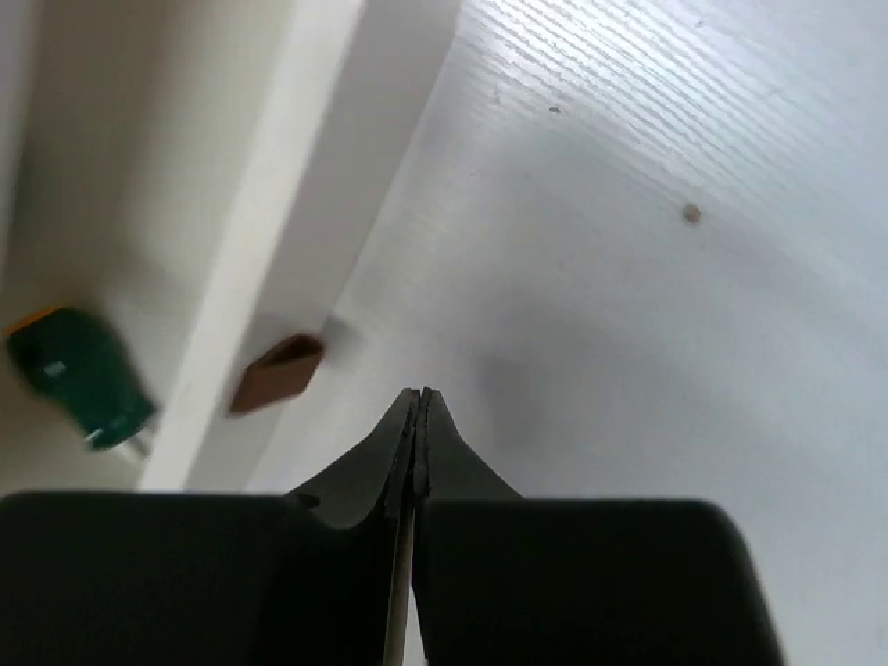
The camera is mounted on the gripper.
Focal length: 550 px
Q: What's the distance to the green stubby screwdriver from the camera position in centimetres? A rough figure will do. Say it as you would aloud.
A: twenty-two centimetres
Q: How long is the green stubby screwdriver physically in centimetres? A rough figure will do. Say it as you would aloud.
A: six centimetres
